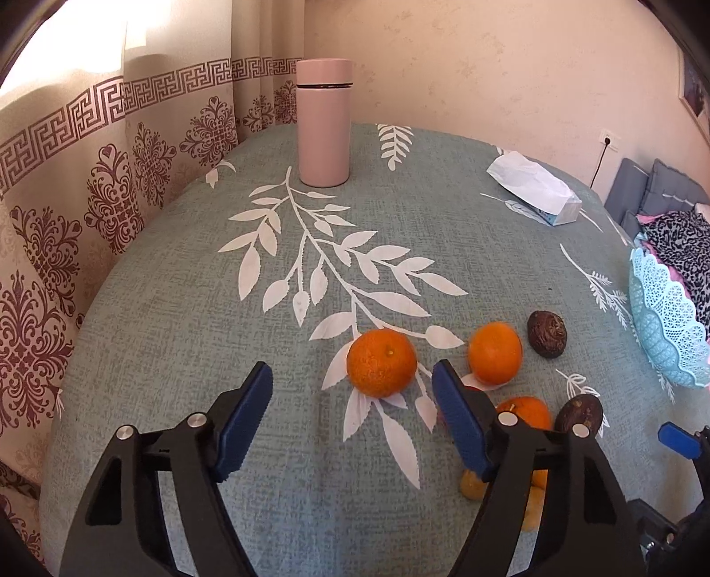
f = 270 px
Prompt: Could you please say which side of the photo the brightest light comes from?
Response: The left, through the curtain

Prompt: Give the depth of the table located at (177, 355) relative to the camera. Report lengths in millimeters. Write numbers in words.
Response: one hundred fifty millimetres

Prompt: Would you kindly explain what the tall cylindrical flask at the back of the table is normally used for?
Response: It is normally used for holding drinks and keeping them hot or cold.

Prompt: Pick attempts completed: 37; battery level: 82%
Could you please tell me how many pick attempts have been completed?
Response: 37 pick attempts

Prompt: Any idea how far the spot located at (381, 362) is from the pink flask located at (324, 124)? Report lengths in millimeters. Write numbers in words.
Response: two hundred fifty-eight millimetres

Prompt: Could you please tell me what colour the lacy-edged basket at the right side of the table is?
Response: Light blue

